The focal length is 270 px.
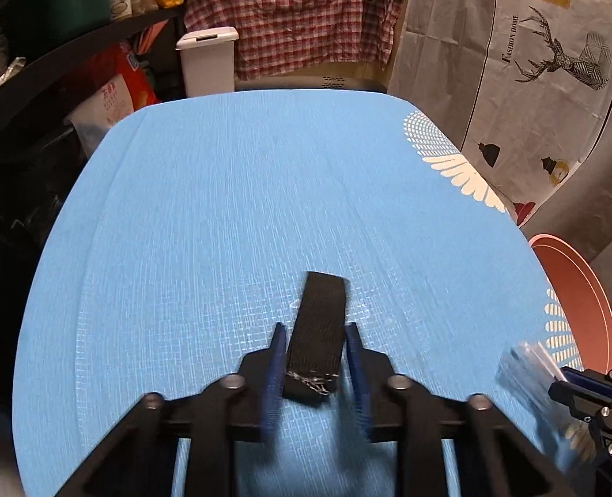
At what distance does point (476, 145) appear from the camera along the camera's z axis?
1.785ft

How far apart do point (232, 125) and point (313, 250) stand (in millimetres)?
193

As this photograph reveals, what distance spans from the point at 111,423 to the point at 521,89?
2.460ft

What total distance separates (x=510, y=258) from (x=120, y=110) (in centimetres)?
69.3

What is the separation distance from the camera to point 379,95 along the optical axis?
0.381 m

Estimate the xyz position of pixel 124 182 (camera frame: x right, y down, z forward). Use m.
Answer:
(-0.177, -0.066, 0.216)

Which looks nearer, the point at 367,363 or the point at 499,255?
the point at 367,363

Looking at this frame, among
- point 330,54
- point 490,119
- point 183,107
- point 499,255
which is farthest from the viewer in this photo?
point 330,54

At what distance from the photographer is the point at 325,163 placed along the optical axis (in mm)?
248

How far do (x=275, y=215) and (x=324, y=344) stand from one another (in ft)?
0.373

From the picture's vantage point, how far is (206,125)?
0.280 m

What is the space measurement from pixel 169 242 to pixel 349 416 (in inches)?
6.45

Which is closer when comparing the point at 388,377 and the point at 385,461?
the point at 388,377

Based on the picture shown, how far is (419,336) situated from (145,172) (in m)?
0.271

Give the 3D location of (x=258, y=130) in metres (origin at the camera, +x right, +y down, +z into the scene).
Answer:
(-0.053, -0.129, 0.276)

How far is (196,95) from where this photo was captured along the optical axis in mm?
753

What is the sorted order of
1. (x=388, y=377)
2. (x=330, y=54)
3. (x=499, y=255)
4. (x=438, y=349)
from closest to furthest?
1. (x=388, y=377)
2. (x=438, y=349)
3. (x=499, y=255)
4. (x=330, y=54)

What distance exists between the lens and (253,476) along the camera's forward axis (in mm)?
99

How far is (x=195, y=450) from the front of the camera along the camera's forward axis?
4.7cm

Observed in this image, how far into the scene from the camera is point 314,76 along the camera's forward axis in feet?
3.393

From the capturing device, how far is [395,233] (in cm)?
20.2

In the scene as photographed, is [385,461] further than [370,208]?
No

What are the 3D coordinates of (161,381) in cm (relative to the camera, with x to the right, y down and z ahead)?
(-8.2, 7.3, 12.3)
